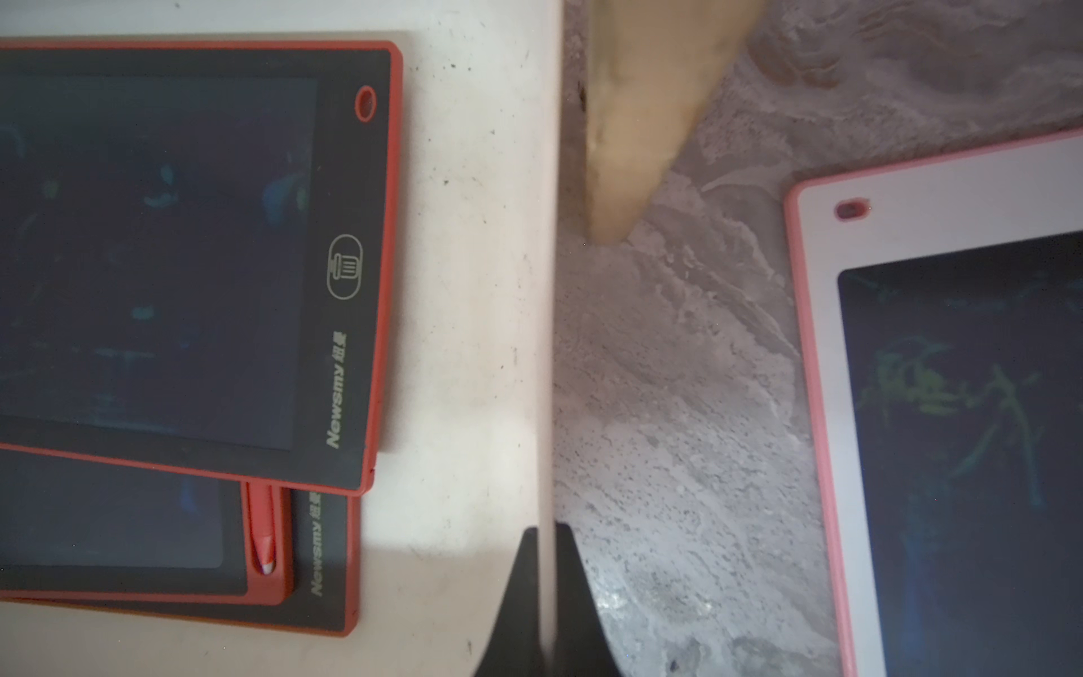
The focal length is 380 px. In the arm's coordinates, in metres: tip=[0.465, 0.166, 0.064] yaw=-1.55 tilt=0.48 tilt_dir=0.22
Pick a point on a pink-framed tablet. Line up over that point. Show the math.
Pink-framed tablet: pixel (938, 250)
Going straight down, the gripper lands at: (556, 480)
Error right in the image ≈ 0.125 m
Error up in the image ≈ 0.076 m
Image right, in the arm's axes = (cos(yaw), sin(yaw)) = (cos(-1.55), sin(-1.55)) = (0.021, -1.000)
Image up, in the arm's axes = (-sin(yaw), cos(yaw)) = (1.000, 0.021)
Move = error right · image right + error up · image up = 0.125 · (0.021, -1.000) + 0.076 · (1.000, 0.021) = (0.079, -0.123) m
Target = tip + move = (0.465, 0.166) + (0.079, -0.123) = (0.544, 0.043) m
Length of the move = √(0.079² + (-0.123)²) = 0.146 m
Lined up before the move (within 0.02 m)? 0.146 ≥ 0.02, so no
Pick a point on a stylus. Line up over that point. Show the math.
Stylus: pixel (261, 504)
Going straight down, the gripper lands at: (556, 480)
Error right in the image ≈ -0.101 m
Error up in the image ≈ -0.005 m
Image right, in the arm's axes = (cos(yaw), sin(yaw)) = (cos(-1.55), sin(-1.55)) = (0.021, -1.000)
Image up, in the arm's axes = (-sin(yaw), cos(yaw)) = (1.000, 0.021)
Move = error right · image right + error up · image up = -0.101 · (0.021, -1.000) + (-0.005) · (1.000, 0.021) = (-0.007, 0.101) m
Target = tip + move = (0.465, 0.166) + (-0.007, 0.101) = (0.458, 0.267) m
Length of the move = √((-0.007)² + 0.101²) = 0.101 m
Lined up before the move (within 0.02 m)? 0.101 ≥ 0.02, so no
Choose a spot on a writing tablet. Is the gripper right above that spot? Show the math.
Writing tablet: pixel (197, 165)
Going straight down, the gripper lands at: (556, 480)
Error right in the image ≈ -0.120 m
Error up in the image ≈ 0.103 m
Image right, in the arm's axes = (cos(yaw), sin(yaw)) = (cos(-1.55), sin(-1.55)) = (0.021, -1.000)
Image up, in the arm's axes = (-sin(yaw), cos(yaw)) = (1.000, 0.021)
Move = error right · image right + error up · image up = -0.120 · (0.021, -1.000) + 0.103 · (1.000, 0.021) = (0.100, 0.122) m
Target = tip + move = (0.465, 0.166) + (0.100, 0.122) = (0.565, 0.288) m
Length of the move = √(0.100² + 0.122²) = 0.158 m
Lined up (within 0.02 m)? 0.158 ≥ 0.02, so no
